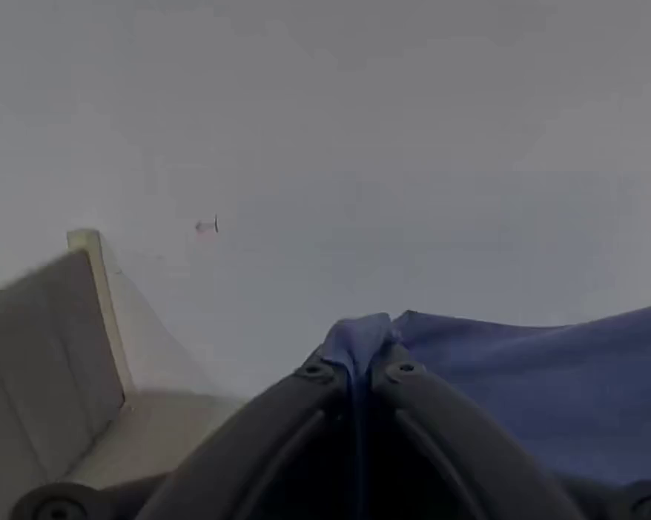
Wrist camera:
Input: Is it the spot at pixel <598, 224> or the spot at pixel <155, 235> that's closer to the camera?
Output: The spot at pixel <598, 224>
Input: Next: the spot at pixel <338, 36> or the spot at pixel <123, 132>, which is closer to the camera?
Output: The spot at pixel <338, 36>
Input: At what distance from the camera does the spot at pixel <306, 321> appear? Measure in inches.
Output: Approximately 32.9 inches
Input: What depth does the camera see the spot at pixel <351, 238> at? Measure in inches.
Output: Approximately 30.1 inches
